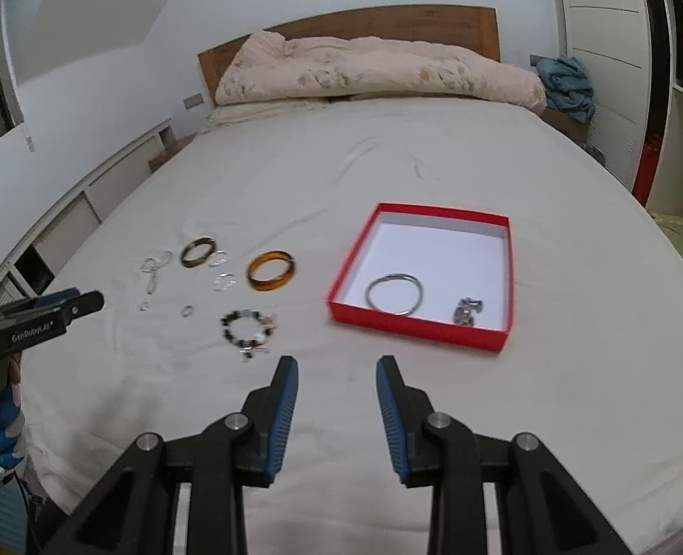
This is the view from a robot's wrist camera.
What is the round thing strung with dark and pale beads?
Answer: A beaded bracelet
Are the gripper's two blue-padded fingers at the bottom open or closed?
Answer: The gripper is open, with a clear gap between its fingers.
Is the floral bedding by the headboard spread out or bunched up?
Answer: It is bunched up in a long roll by the headboard.
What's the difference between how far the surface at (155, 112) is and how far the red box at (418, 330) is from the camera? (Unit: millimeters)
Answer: 1339
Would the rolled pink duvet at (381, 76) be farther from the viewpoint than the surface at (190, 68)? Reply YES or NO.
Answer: NO
